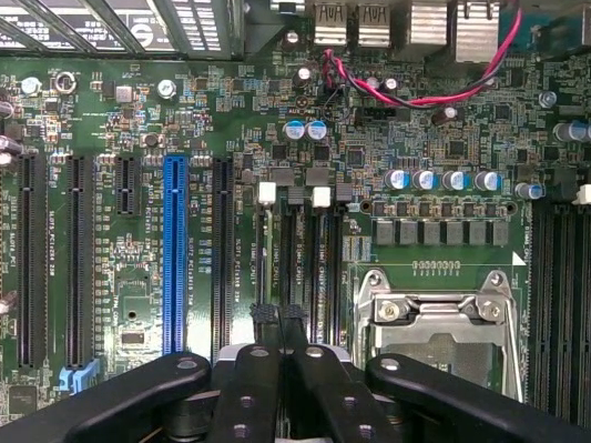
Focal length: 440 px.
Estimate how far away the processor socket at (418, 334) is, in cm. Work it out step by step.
Physical size ≈ 7.2 cm
Edge pixels: (355, 334), (517, 334)
Size in the image = 517 - 355 = 162 px
Depth = focal length · physical size / size in the image = 440 · 7.2 / 162 = 19.6 cm
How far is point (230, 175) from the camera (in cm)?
18.9
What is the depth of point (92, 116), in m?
0.189
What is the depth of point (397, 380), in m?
0.094
